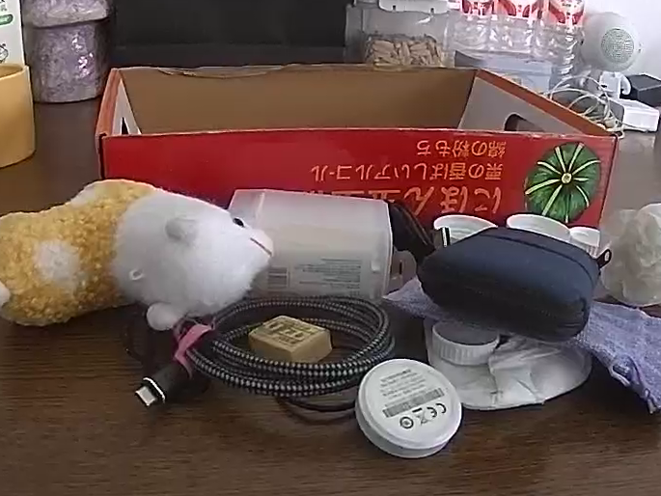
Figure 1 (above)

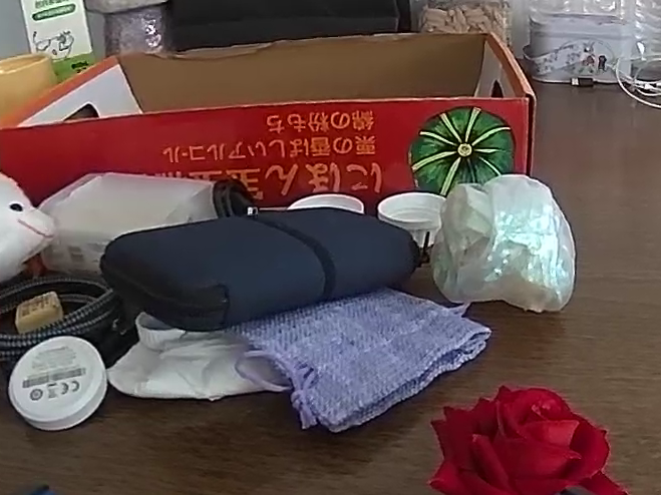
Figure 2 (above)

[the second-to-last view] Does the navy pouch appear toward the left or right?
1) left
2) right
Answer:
2
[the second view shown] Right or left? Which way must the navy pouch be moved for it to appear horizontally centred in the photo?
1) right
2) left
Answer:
1
